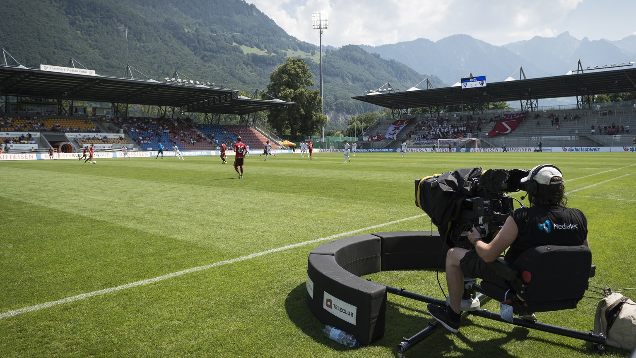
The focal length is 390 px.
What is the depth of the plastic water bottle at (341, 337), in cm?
331.4
